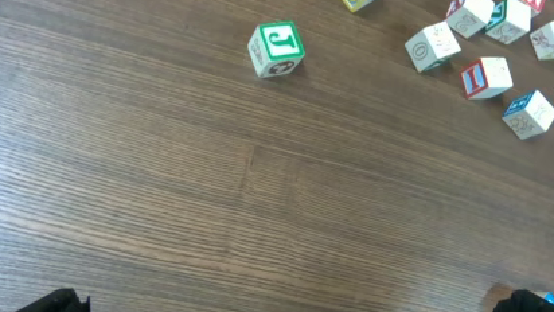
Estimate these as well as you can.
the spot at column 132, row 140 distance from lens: 29.9 centimetres
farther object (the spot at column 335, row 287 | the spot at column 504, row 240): The spot at column 504, row 240
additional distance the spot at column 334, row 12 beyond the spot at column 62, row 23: 7.6 centimetres
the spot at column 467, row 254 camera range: 35.8 centimetres
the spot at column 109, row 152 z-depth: 29.3 centimetres
